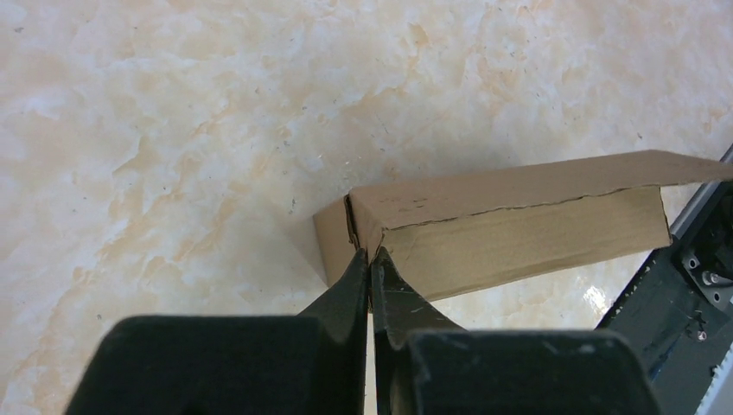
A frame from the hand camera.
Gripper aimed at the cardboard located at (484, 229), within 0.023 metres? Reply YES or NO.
NO
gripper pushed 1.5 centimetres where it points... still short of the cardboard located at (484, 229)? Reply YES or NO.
YES
